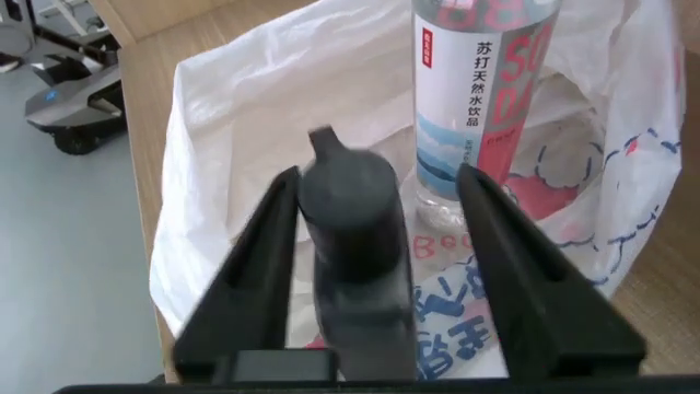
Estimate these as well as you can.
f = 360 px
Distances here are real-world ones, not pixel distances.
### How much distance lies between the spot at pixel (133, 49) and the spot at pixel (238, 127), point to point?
Approx. 32.2 cm.

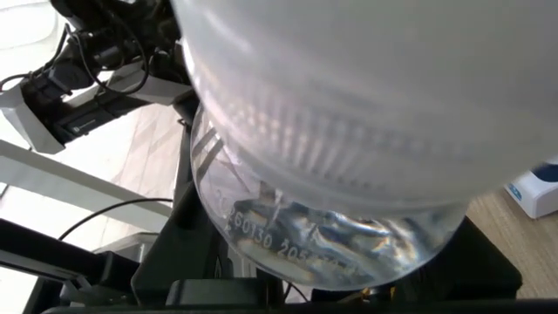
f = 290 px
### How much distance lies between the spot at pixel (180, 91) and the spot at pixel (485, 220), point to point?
Approx. 42.5 cm.

